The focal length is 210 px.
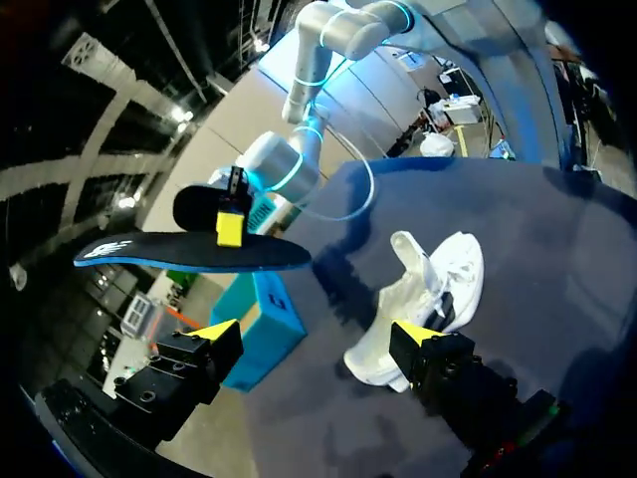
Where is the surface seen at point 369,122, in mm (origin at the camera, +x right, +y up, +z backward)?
(629, 1435, -2146)

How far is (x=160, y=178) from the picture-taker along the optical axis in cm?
497.9

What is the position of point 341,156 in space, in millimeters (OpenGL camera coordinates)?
(279, 963, -2176)

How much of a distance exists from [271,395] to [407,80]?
3.337m

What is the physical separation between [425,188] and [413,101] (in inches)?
104.00

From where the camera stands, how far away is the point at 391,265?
45.1 cm

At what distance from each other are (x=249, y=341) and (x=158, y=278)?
7092 millimetres

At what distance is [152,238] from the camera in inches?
6.38

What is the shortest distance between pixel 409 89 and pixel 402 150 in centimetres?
97.3

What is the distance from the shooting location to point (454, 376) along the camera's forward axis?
0.159ft

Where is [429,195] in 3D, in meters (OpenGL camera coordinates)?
(0.291, 0.125, -0.478)

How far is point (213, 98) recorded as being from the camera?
4360 millimetres

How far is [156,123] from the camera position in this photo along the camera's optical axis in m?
3.932

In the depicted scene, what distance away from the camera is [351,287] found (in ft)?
1.644

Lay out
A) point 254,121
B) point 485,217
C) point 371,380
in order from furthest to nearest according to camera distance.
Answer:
point 254,121 > point 485,217 > point 371,380

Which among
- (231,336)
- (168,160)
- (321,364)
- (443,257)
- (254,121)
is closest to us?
(231,336)

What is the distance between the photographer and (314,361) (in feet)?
1.415

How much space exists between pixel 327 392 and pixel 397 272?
294 mm

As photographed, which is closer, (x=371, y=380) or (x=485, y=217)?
(x=371, y=380)

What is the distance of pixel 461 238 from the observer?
0.282 metres

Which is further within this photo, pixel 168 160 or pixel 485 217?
pixel 168 160

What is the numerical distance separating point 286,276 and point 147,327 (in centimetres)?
280.7

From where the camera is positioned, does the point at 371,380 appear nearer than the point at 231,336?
No
